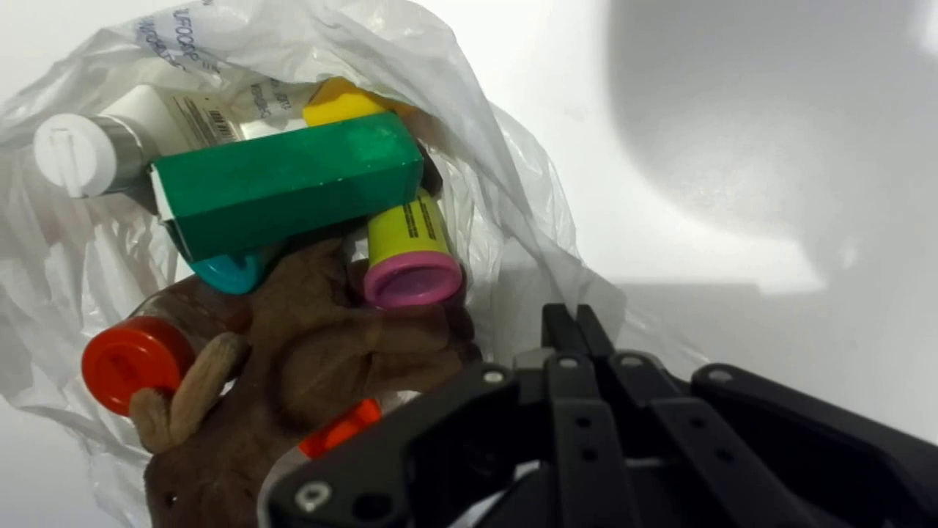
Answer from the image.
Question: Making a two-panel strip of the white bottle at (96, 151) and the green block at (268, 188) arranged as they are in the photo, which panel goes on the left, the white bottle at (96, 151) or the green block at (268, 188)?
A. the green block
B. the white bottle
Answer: B. the white bottle

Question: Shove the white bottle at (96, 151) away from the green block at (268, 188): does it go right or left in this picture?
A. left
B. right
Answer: A. left

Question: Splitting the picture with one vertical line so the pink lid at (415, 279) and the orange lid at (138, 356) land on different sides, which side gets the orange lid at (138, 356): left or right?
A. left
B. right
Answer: A. left

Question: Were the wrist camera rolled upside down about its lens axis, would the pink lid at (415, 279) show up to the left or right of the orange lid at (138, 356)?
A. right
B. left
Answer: B. left

